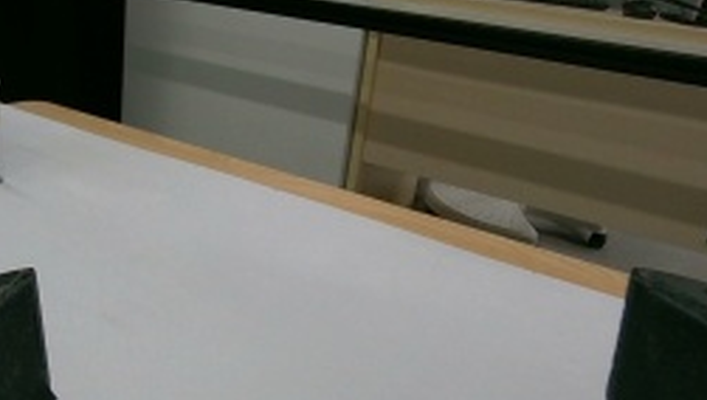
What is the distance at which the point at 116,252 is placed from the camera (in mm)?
354

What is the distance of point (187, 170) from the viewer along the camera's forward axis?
505mm

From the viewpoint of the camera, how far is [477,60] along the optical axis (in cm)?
145.2

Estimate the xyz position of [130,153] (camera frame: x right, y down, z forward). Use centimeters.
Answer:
(-19.6, -4.1, 52.4)

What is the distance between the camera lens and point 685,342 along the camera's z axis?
0.291 feet

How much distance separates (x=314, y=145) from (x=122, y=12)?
1.886 ft

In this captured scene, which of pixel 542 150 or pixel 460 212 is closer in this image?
pixel 542 150

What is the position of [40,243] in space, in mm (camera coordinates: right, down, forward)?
(-189, 26, 348)

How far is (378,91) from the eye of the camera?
5.144 ft

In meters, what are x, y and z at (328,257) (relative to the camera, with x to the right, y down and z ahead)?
(-0.017, 0.037, 0.392)

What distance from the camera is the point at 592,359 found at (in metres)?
0.330

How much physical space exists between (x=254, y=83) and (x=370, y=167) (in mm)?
386

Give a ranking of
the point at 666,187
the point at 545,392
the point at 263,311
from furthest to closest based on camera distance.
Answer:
the point at 666,187
the point at 263,311
the point at 545,392

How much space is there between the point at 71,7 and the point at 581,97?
119.6cm

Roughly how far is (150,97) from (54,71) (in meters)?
0.365

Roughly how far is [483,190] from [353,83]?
1.338 ft

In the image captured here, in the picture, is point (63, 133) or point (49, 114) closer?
point (63, 133)

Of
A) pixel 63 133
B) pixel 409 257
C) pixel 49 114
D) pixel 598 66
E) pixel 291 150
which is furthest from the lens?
pixel 291 150

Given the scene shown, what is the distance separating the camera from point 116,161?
0.500 m

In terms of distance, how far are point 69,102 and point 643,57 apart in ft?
4.208

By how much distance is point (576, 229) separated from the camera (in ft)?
7.045

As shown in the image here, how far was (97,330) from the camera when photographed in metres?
0.277

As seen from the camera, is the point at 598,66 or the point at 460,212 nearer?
the point at 598,66
